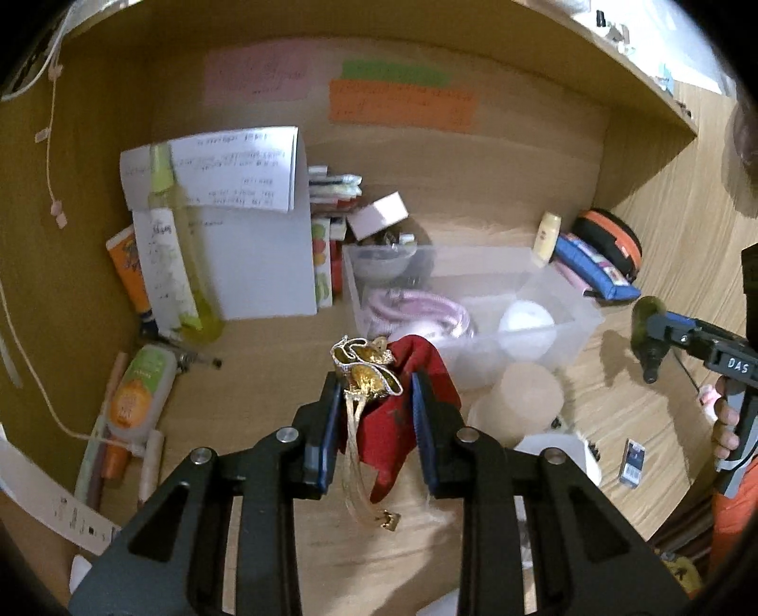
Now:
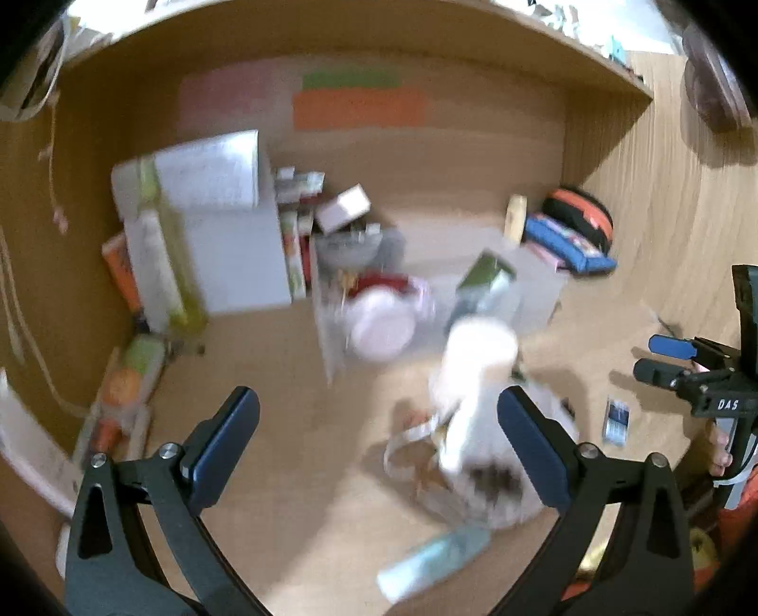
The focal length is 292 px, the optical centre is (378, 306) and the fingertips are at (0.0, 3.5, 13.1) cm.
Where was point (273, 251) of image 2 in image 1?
[301, 256]
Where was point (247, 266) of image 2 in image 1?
[271, 271]
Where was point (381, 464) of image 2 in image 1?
[418, 504]
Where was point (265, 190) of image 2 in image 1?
[300, 190]
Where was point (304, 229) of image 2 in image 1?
[336, 234]
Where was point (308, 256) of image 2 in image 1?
[340, 263]
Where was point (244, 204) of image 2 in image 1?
[277, 204]
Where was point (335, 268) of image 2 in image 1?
[366, 279]
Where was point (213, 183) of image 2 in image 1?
[241, 178]
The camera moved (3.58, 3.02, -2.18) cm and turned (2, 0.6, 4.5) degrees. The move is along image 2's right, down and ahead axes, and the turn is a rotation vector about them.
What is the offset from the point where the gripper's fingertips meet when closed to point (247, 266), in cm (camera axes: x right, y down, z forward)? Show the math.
Match in image 1: (271, 271)
Lens distortion: too large to triangulate
Depth ≈ 32.2 cm
Right of the camera ≈ -15.8 cm
Down from the camera ≈ -4.9 cm
From the fingertips = (right, down, depth) - fingertips = (-15.8, -4.9, 32.2) - (0.0, 3.5, 13.1) = (-15.8, -8.4, 19.1) cm
Would closing now pinch that exact spot? no
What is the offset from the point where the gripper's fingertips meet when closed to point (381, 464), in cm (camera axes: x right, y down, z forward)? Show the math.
Match in image 1: (418, 504)
Lens distortion: too large to triangulate
Depth ≈ 18.7 cm
Right of the camera ≈ 0.2 cm
Down from the camera ≈ 11.2 cm
From the fingertips = (right, down, depth) - fingertips = (0.2, 11.2, 18.7) - (0.0, 3.5, 13.1) = (0.2, 7.7, 5.6) cm
Would closing now pinch that exact spot? no
